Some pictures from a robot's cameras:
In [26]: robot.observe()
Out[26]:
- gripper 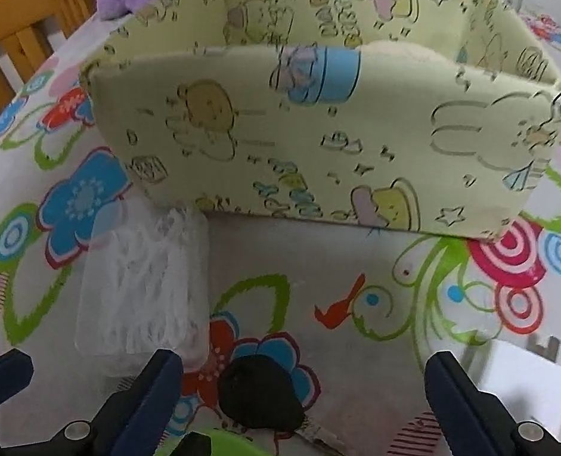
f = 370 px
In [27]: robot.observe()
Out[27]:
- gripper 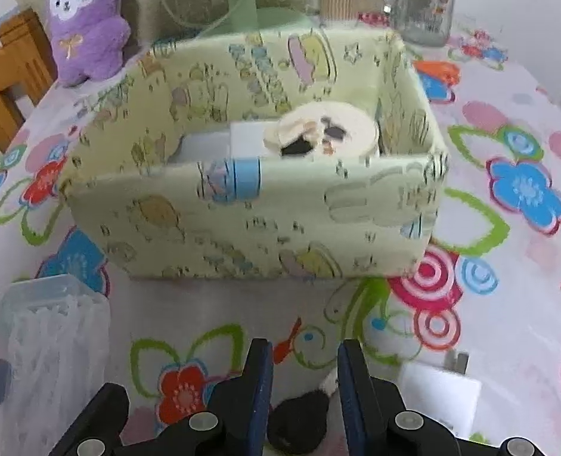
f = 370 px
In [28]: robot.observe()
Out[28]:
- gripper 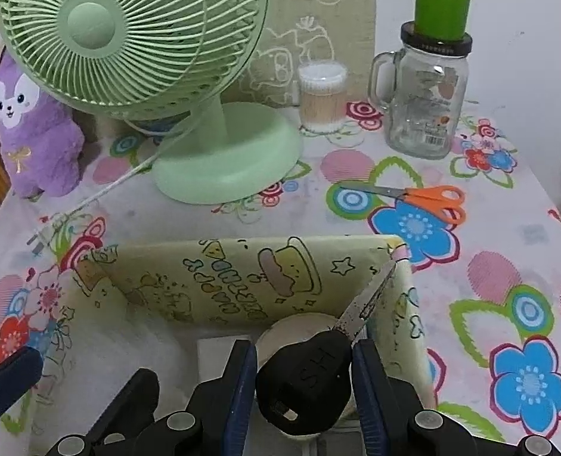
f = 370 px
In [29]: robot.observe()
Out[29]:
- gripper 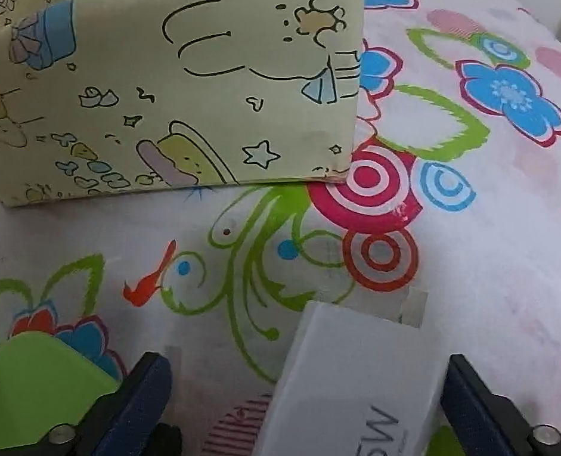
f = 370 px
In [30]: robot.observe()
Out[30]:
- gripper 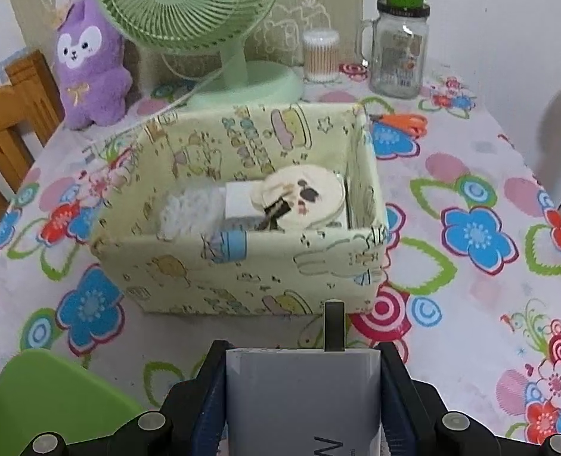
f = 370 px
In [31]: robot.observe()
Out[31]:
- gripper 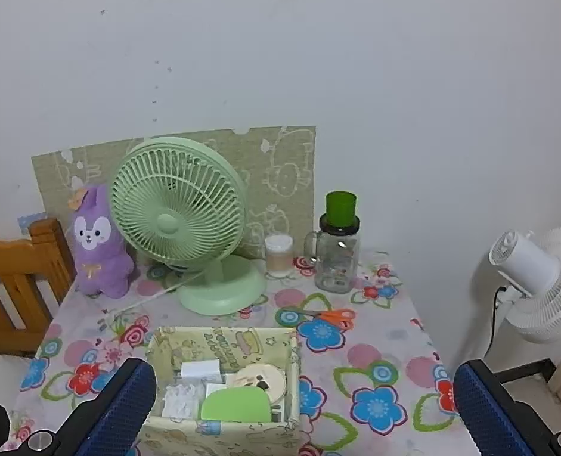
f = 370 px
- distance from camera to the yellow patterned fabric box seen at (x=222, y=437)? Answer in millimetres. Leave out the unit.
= 351
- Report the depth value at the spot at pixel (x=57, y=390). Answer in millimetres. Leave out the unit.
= 481
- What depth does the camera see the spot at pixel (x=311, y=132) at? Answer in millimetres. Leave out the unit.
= 686
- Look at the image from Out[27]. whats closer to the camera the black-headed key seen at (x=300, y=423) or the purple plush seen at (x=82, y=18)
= black-headed key
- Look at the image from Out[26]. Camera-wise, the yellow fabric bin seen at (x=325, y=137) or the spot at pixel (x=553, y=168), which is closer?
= yellow fabric bin seen at (x=325, y=137)
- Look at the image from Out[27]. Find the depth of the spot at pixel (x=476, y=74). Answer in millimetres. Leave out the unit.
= 367
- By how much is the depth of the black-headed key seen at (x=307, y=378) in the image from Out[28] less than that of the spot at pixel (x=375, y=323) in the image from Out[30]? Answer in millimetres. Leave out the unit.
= 165
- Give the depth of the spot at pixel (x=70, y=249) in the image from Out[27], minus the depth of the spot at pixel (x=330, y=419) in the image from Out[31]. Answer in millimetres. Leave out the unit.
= -174
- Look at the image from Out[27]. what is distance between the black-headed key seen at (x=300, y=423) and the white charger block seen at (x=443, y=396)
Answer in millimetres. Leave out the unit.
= 73
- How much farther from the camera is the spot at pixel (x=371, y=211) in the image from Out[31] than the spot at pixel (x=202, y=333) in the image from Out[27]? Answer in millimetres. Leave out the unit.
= 562
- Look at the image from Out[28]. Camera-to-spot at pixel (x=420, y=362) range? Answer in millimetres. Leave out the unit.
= 146
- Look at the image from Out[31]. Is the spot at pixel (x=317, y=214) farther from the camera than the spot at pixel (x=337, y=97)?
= yes
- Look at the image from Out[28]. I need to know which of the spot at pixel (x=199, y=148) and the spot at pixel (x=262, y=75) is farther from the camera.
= spot at pixel (x=262, y=75)
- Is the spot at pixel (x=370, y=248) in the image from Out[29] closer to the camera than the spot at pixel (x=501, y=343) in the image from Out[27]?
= yes
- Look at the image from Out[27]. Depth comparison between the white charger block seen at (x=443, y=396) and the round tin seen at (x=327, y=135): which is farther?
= round tin
